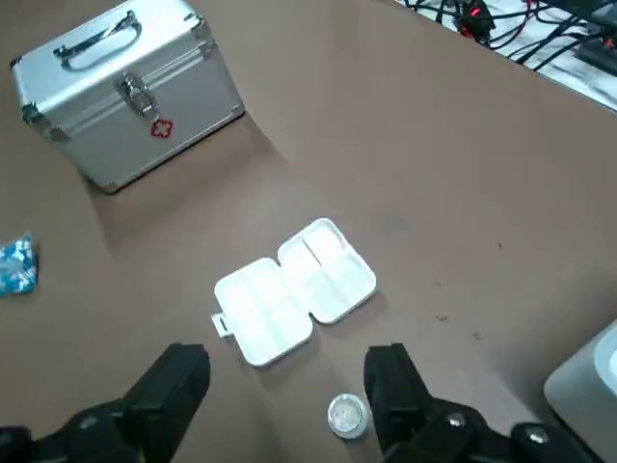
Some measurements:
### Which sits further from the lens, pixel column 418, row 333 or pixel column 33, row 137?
pixel column 33, row 137

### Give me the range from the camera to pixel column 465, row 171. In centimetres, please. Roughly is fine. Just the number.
45

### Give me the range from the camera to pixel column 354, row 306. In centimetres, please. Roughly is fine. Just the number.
38

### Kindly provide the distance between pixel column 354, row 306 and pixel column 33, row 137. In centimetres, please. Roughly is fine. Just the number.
69

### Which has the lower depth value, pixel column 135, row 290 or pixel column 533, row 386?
pixel column 533, row 386

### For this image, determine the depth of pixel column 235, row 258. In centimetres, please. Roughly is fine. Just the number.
46

